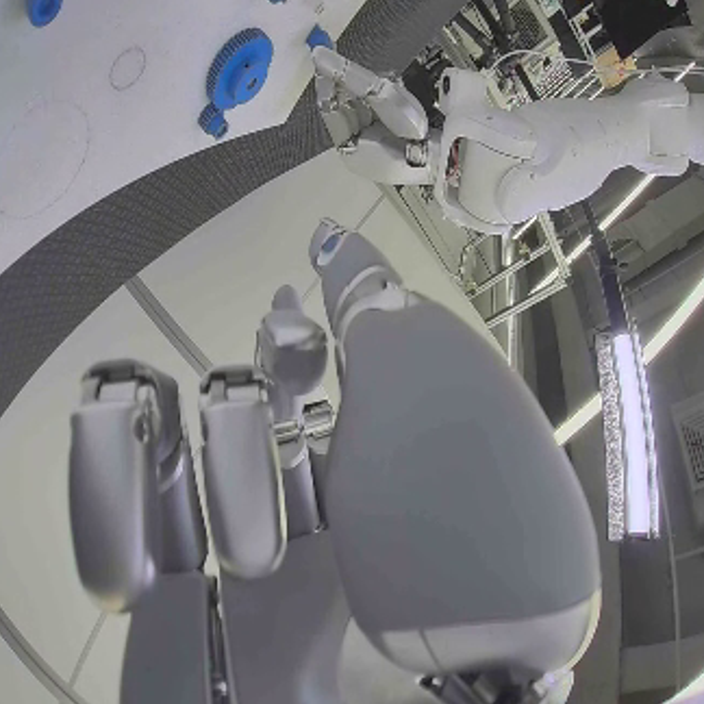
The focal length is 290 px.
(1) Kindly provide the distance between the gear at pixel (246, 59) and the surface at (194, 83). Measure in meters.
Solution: 0.042 m
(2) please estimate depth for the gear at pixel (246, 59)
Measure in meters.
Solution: 0.177 m
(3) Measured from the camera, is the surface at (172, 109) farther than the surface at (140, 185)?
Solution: No
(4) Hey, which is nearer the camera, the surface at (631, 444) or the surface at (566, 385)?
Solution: The surface at (631, 444)
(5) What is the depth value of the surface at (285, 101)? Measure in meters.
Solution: 0.313 m
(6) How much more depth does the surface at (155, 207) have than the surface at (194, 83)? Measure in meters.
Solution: 0.089 m
